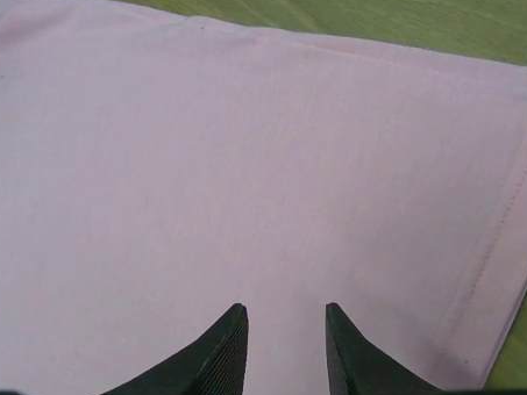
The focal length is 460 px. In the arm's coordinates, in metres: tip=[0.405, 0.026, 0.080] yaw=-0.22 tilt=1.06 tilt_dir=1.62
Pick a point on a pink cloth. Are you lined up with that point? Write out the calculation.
Pink cloth: pixel (142, 170)
Where the gripper would land, going straight down: (352, 314)
Error right in the image ≈ -0.127 m
Error up in the image ≈ 0.086 m
Image right, in the arm's axes = (cos(yaw), sin(yaw)) = (cos(-0.22), sin(-0.22)) = (0.976, -0.218)
Image up, in the arm's axes = (-sin(yaw), cos(yaw)) = (0.218, 0.976)
Move = error right × image right + error up × image up = -0.127 × (0.976, -0.218) + 0.086 × (0.218, 0.976) = (-0.105, 0.112) m
New position = tip + move = (0.405, 0.026) + (-0.105, 0.112) = (0.300, 0.138) m
Distance to move = √((-0.105)² + 0.112²) = 0.154 m
Lined up (within 0.02 m)? 0.154 ≥ 0.02, so no
